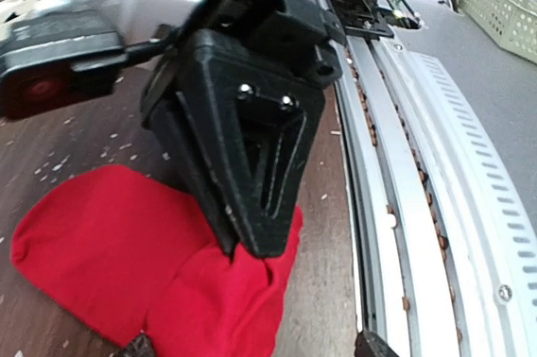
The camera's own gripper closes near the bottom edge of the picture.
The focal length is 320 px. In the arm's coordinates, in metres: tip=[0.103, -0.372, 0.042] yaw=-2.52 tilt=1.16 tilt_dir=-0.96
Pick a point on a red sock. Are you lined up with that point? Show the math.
Red sock: pixel (116, 245)
Spot straight below the gripper: (254, 353)
Gap right in the image: about -0.066 m
Gap up in the image: about 0.050 m
Image right, in the arm's axes = (cos(yaw), sin(yaw)) = (cos(-2.52), sin(-2.52)) = (-0.813, -0.582)
Image up, in the arm's axes = (-sin(yaw), cos(yaw)) = (0.582, -0.813)
Move = gap right * image right + gap up * image up = -0.066 * (-0.813, -0.582) + 0.050 * (0.582, -0.813) = (0.083, -0.002) m
New position = tip + move = (0.103, -0.372) + (0.083, -0.002) = (0.186, -0.374) m
Distance to move = sqrt(0.083^2 + (-0.002)^2) = 0.083 m
Lined up (within 0.02 m)? 0.083 >= 0.02, so no
